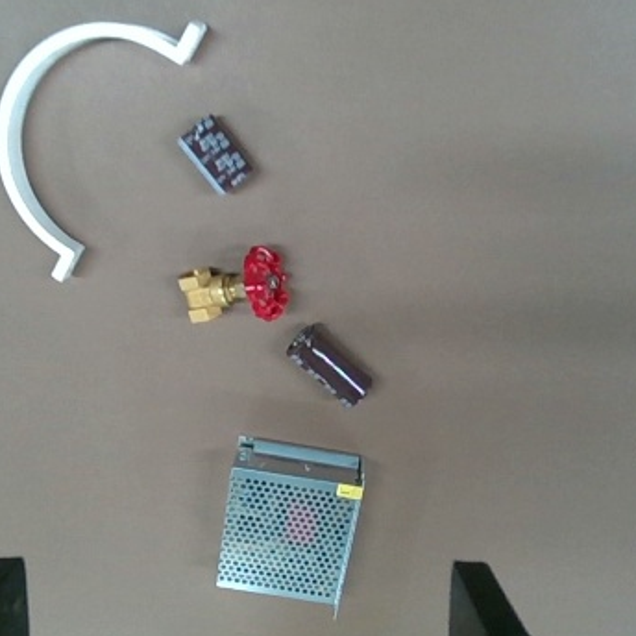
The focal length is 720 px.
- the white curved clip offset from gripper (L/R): 14 cm to the left
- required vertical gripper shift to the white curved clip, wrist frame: 22 cm up
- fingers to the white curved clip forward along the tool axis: 32 cm
